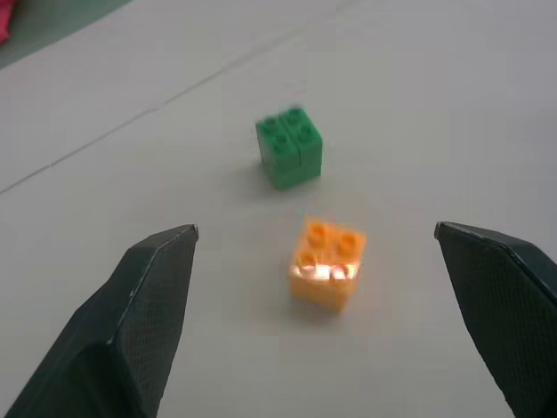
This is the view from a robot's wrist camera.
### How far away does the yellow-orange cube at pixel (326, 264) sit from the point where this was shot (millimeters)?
~175 millimeters

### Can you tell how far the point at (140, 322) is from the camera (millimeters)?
~63 millimeters

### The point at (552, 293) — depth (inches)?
~2.4 inches

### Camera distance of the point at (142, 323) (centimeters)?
~6.4 centimeters

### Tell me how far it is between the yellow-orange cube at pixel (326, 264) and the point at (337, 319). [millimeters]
~34 millimeters

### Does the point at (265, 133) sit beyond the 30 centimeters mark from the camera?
Nope

